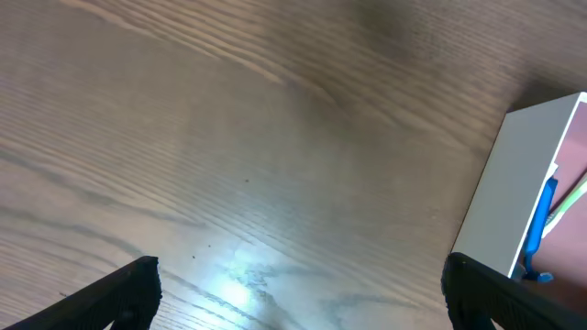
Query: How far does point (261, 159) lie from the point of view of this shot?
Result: It's roughly 333 millimetres from the lens.
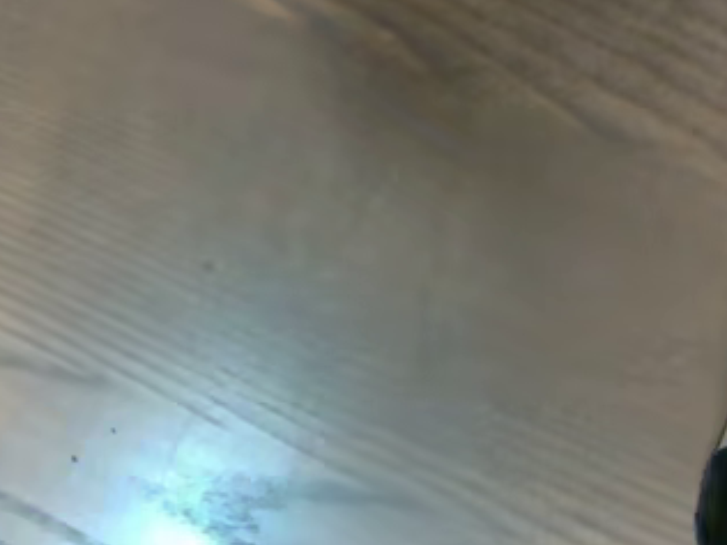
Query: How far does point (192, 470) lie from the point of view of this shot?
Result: It's roughly 333 millimetres from the lens.
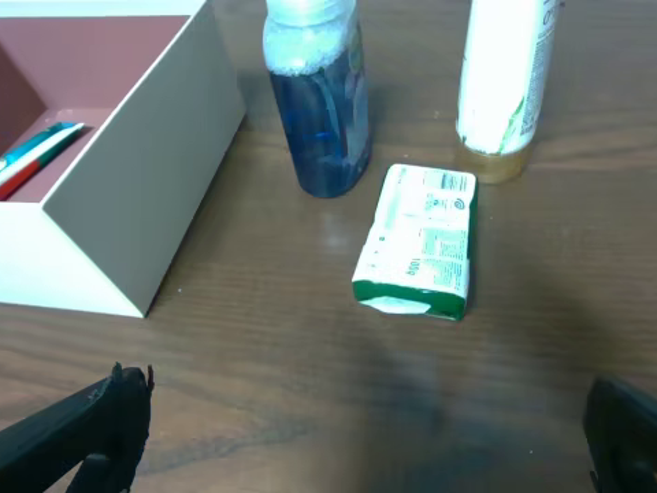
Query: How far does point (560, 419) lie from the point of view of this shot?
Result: It's roughly 189 millimetres from the lens.
